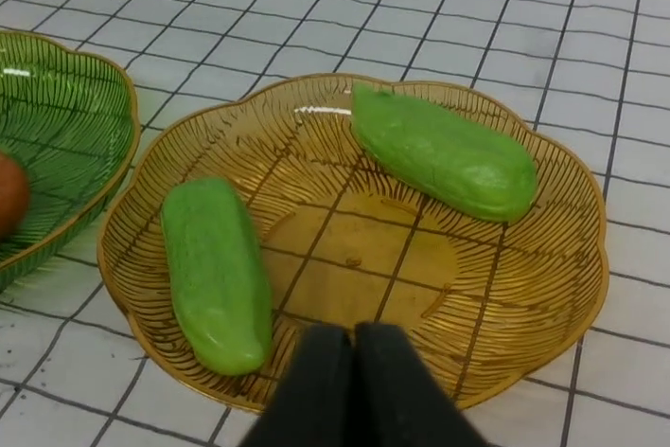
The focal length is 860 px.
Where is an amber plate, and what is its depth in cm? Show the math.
Pixel: (489, 289)
Opposite edges: (98, 245), (604, 238)
Size in the image = √((604 - 98)² + (245 - 238)²) = 506 px
Actual size ≈ 24.7 cm
Distance from the camera = focal length × actual size / size in the image = 860 × 24.7 / 506 = 42.0 cm
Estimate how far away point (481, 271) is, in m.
0.45
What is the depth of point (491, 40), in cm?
63.1
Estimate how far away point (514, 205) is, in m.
0.45
